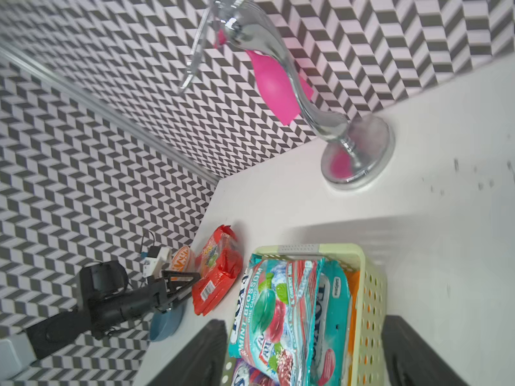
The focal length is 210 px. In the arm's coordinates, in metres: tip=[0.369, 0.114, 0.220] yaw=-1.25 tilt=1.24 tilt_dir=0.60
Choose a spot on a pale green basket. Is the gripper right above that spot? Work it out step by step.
Pale green basket: at (368, 361)
Spot straight below the gripper: (422, 360)
Gap right in the image ≈ -0.039 m
Gap up in the image ≈ -0.001 m
Image right, in the arm's axes = (cos(yaw), sin(yaw)) = (cos(-1.25), sin(-1.25)) = (0.315, -0.949)
Image up, in the arm's axes = (-sin(yaw), cos(yaw)) = (0.949, 0.315)
Move = gap right * image right + gap up * image up = -0.039 * (0.315, -0.949) + (-0.001) * (0.949, 0.315) = (-0.013, 0.037) m
Target = tip + move = (0.369, 0.114) + (-0.013, 0.037) = (0.356, 0.151) m
Distance to move = sqrt((-0.013)^2 + 0.037^2) = 0.039 m
Lined up (within 0.02 m)? 0.039 >= 0.02, so no
